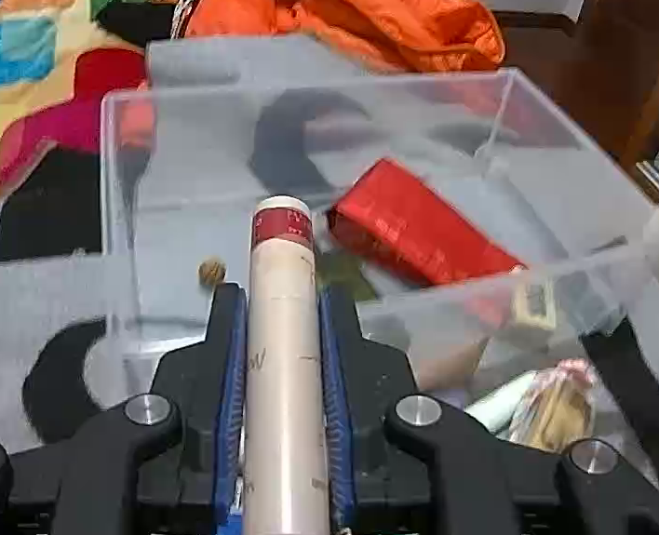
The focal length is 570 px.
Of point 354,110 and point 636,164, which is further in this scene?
point 636,164

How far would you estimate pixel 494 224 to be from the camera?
35.5 centimetres

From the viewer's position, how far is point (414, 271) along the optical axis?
302 mm

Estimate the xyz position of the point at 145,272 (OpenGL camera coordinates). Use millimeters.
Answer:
(-96, -4, -292)

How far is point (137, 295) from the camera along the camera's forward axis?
28.0 cm

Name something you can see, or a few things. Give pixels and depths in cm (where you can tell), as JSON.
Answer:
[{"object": "colourful quilt", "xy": [63, 21], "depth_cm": 62.0}, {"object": "red band", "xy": [283, 225]}, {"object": "clear plastic bin", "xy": [510, 105]}, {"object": "red packet", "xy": [417, 231], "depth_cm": 31.0}]

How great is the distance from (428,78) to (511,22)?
2.29 meters

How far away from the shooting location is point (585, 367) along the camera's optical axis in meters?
0.26

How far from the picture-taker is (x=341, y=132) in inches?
13.11

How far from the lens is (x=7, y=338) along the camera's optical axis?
0.795 feet

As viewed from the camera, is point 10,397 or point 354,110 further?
point 354,110

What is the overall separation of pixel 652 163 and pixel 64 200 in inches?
64.71

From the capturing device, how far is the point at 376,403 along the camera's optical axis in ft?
0.29

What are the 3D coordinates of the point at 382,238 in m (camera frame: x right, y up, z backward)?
(0.028, 0.015, -0.302)

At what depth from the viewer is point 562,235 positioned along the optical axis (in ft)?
1.09

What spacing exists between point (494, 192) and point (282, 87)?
0.17m

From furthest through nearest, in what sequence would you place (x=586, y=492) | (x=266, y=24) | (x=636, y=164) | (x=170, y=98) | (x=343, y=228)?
(x=636, y=164)
(x=266, y=24)
(x=343, y=228)
(x=170, y=98)
(x=586, y=492)

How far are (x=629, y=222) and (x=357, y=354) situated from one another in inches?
9.29
